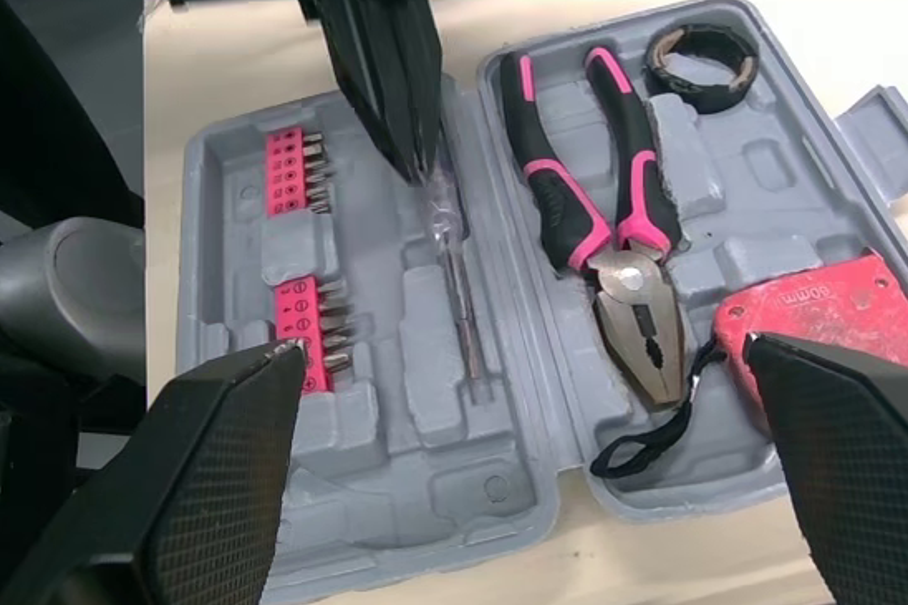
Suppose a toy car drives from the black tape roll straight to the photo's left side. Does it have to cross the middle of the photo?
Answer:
yes
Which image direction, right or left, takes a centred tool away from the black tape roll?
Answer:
left
